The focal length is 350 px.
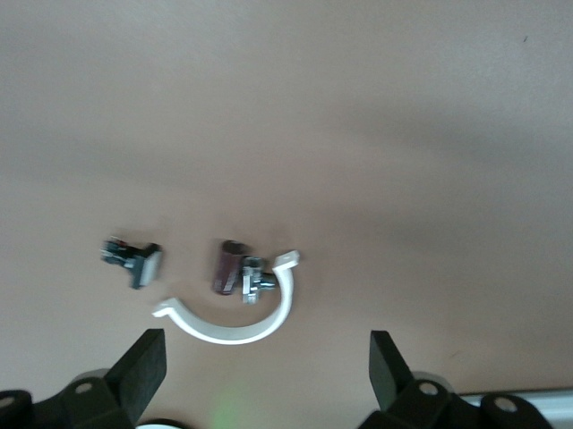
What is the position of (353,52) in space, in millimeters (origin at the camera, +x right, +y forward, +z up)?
(59, 321, 155)

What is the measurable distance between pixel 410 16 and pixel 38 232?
47.4 centimetres

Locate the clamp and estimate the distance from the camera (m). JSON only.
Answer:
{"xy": [237, 329], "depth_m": 0.463}

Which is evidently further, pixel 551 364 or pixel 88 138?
pixel 551 364

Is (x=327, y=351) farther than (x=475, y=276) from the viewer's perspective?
Yes

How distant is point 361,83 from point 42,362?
58.6 cm

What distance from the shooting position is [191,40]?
0.32 m

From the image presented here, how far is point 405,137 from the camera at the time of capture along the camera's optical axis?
351mm

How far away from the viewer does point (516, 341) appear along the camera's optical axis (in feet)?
1.50

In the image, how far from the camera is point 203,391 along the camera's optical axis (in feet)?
1.72

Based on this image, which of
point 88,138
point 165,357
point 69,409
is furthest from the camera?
point 88,138

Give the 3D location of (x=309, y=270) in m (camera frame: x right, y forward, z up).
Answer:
(0.024, 0.423, -0.063)

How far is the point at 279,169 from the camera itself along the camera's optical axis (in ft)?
1.22

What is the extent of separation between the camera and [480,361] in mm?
474

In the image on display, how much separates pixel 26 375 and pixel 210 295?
0.34 metres

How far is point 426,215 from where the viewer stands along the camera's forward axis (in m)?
0.39

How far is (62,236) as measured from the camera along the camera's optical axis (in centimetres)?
42.1

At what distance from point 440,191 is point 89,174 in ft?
1.27
